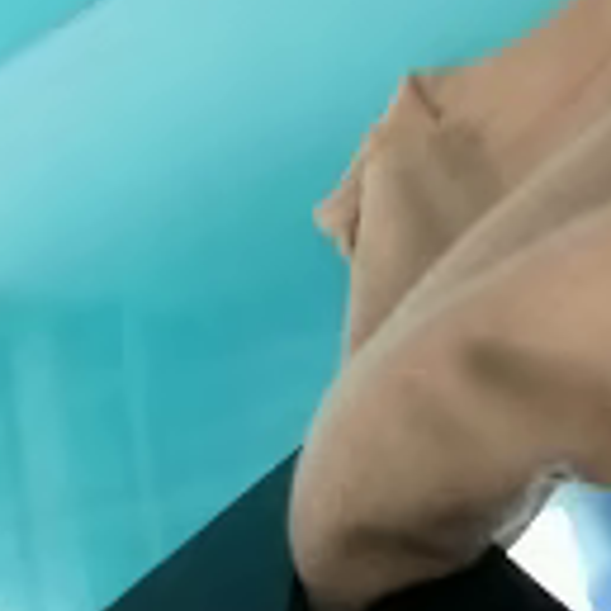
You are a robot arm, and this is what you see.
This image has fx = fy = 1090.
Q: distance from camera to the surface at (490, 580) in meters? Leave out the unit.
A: 0.120
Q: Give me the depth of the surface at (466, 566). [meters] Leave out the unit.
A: 0.122
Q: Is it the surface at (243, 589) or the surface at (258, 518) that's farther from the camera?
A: surface at (258, 518)
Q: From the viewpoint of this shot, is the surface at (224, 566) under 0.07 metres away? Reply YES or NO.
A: NO
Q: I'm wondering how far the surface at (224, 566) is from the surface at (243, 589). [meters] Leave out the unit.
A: 0.006
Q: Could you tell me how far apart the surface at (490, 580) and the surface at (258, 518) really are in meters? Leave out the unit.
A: 0.033
